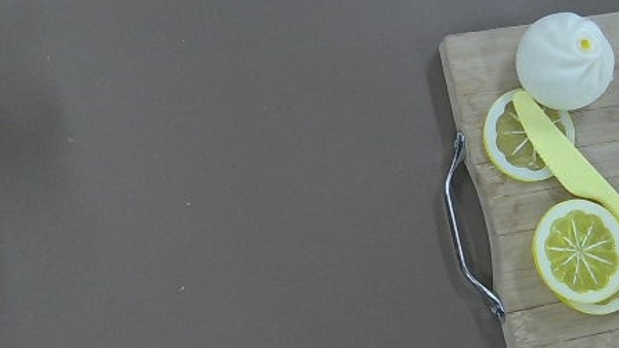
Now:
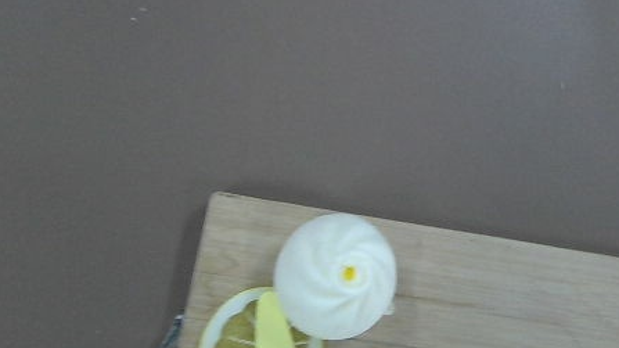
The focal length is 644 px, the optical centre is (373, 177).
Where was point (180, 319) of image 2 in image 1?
[460, 134]
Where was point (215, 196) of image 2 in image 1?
[447, 39]
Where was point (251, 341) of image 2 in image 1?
[520, 131]
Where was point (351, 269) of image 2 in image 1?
[585, 41]
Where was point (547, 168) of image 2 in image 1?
out of view
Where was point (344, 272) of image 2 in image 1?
[581, 44]
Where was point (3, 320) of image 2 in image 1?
[334, 179]
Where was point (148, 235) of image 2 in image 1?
[407, 88]
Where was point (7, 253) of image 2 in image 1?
[316, 132]
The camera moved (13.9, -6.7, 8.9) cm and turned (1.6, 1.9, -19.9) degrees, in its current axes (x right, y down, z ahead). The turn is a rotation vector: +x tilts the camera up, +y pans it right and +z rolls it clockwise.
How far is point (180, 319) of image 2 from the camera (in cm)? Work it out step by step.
Match in image 1: (460, 134)
Lens distortion: small
Without the rotation = (460, 134) rotated by (-1.6, -1.9, 19.9) degrees = (445, 180)
Disparity in x = 445 − 180 = 265 px
Pixels from centre = 445 − 373 = 72 px
Depth = (focal length × move right − pixels from centre × move ahead) ÷ disparity = (644 × 13.9 − 72 × 8.9) ÷ 265 = (8951.6 − 640.8) ÷ 265 = 8310.8 ÷ 265 = 31.4 cm
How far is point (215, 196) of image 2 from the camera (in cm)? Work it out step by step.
Match in image 1: (447, 39)
Lens distortion: small
Without the rotation = (447, 39) rotated by (-1.6, -1.9, 19.9) degrees = (465, 87)
Disparity in x = 465 − 215 = 250 px
Pixels from centre = 465 − 373 = 92 px
Depth = (focal length × move right − pixels from centre × move ahead) ÷ disparity = (644 × 13.9 − 92 × 8.9) ÷ 250 = (8951.6 − 818.8) ÷ 250 = 8132.8 ÷ 250 = 32.5 cm
